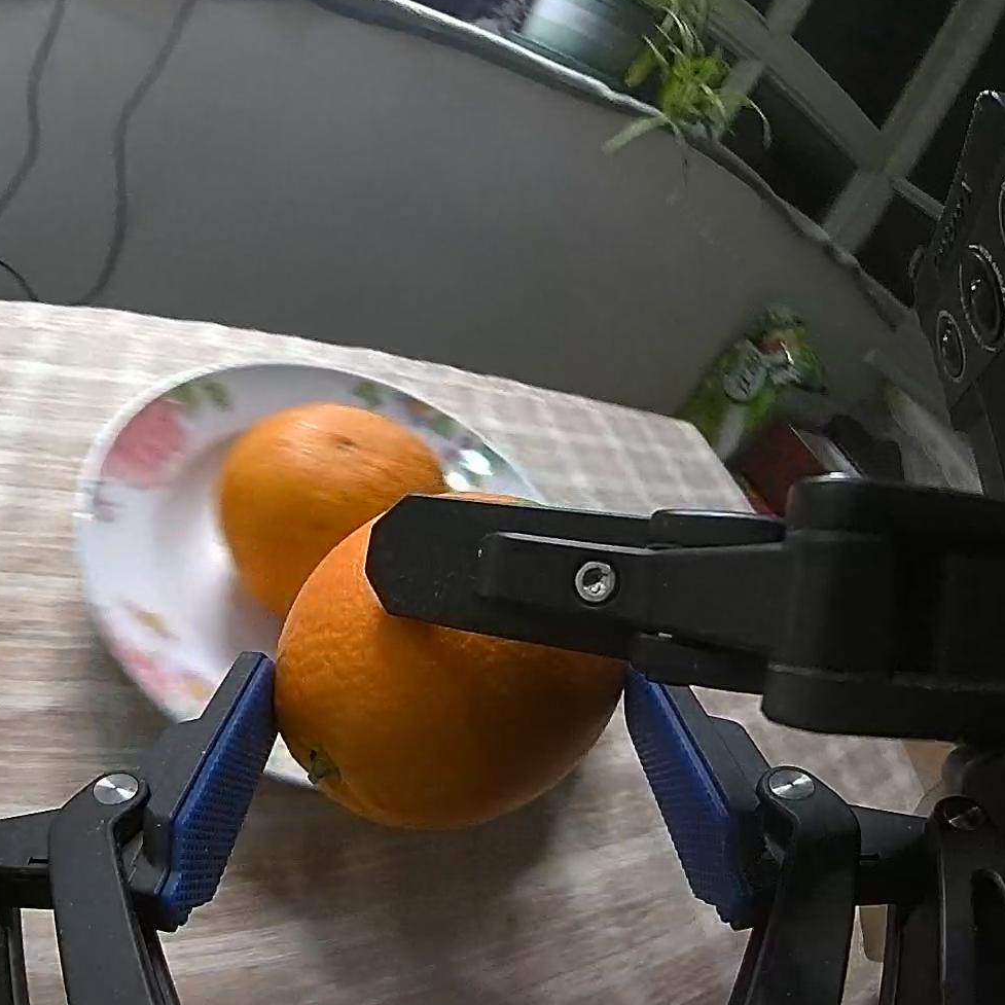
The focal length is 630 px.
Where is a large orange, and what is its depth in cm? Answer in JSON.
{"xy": [320, 468], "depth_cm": 17.9}
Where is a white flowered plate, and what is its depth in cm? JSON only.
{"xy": [171, 612], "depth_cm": 17.1}
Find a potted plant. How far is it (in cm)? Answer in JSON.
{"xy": [595, 13], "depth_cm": 50.4}
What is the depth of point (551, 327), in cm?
75.0
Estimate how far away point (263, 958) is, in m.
0.125
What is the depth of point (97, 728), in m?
0.153
